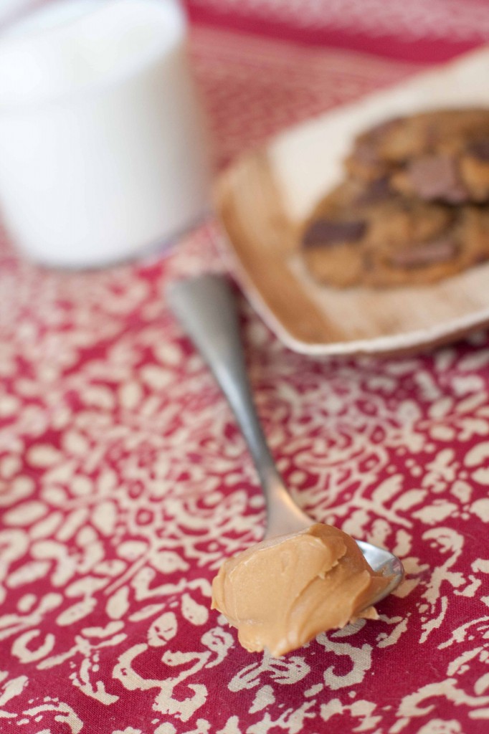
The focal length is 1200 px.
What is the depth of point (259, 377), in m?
0.405
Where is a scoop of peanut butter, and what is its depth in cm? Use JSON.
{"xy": [296, 588], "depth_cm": 28.9}
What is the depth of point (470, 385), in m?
0.368
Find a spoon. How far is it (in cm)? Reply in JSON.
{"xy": [230, 373], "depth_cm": 39.0}
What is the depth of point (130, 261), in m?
0.493
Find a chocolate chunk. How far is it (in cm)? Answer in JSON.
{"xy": [425, 253], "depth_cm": 39.9}
